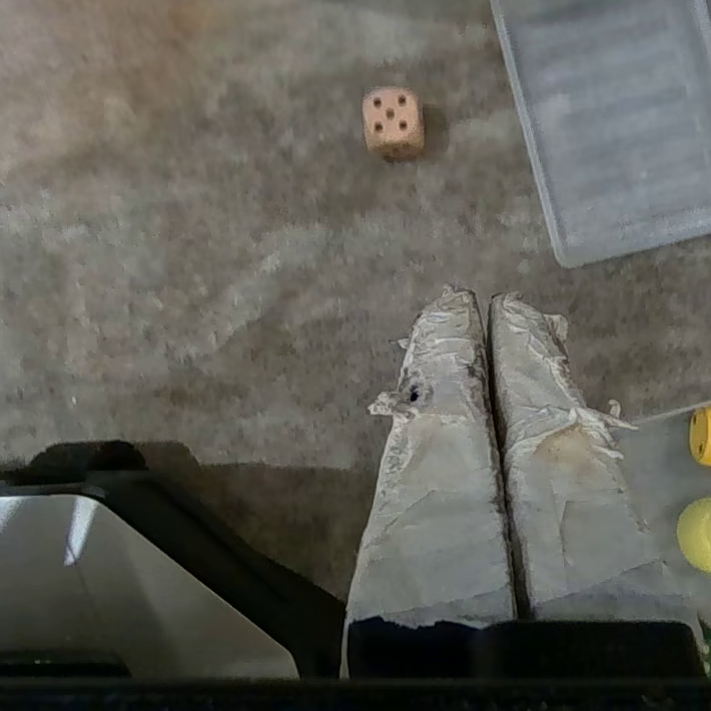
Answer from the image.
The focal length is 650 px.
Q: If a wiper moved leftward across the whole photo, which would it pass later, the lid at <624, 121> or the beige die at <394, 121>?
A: The beige die
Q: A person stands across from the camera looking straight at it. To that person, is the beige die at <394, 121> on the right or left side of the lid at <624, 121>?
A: Right
